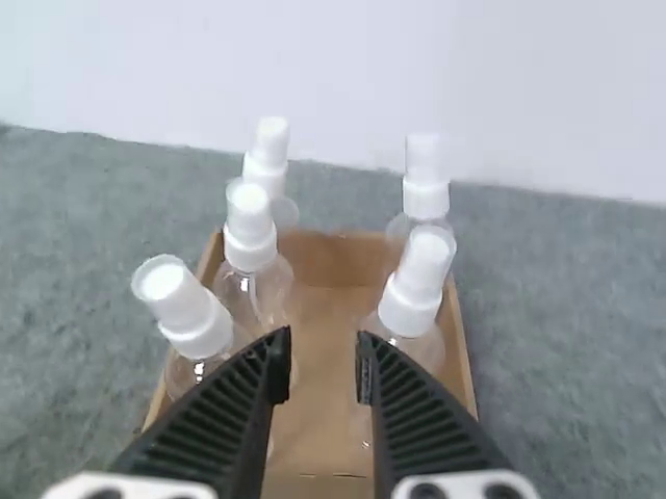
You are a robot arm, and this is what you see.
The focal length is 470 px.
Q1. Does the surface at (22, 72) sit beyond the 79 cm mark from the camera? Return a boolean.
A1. false

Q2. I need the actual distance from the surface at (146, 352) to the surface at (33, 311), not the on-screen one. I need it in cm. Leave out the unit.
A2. 8.6

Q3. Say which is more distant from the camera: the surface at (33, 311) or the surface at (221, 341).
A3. surface at (33, 311)

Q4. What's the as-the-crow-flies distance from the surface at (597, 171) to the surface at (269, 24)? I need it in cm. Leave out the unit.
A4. 29.3

